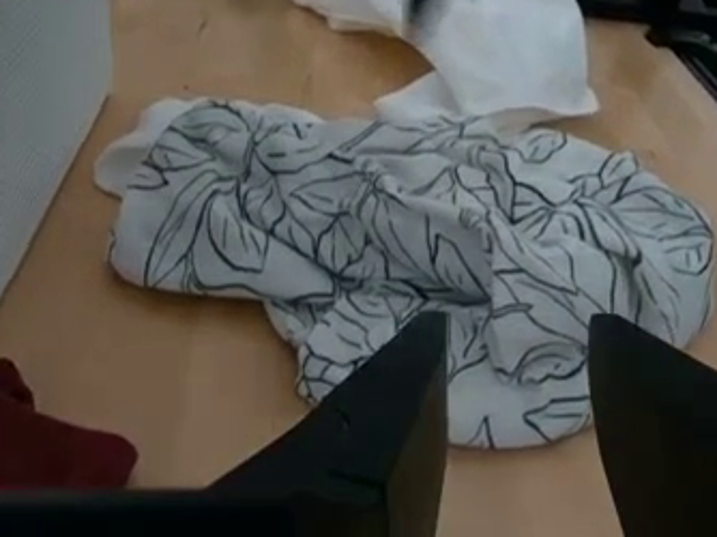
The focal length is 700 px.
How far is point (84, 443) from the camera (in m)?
0.227
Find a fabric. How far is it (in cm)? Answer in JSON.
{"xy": [350, 220], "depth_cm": 31.2}
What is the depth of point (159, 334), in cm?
29.1
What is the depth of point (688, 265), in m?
0.326
